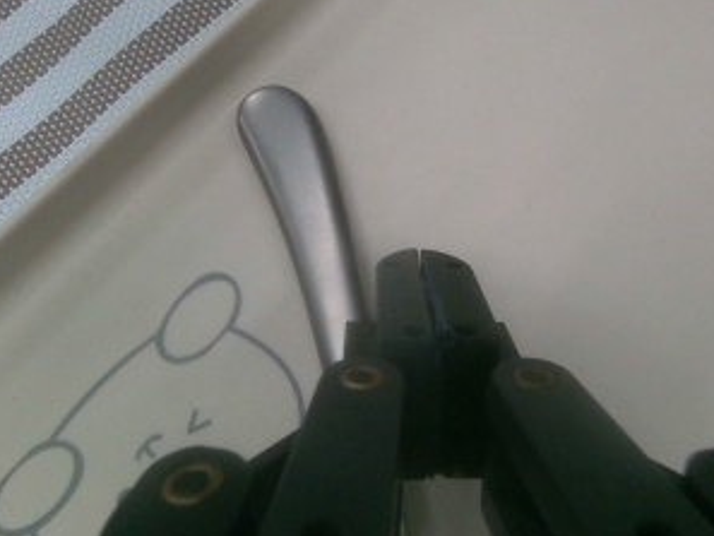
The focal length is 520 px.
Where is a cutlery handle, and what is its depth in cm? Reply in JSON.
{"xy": [301, 203], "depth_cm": 11.9}
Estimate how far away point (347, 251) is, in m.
0.11
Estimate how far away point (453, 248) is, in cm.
11.9
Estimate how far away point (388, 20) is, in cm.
13.4
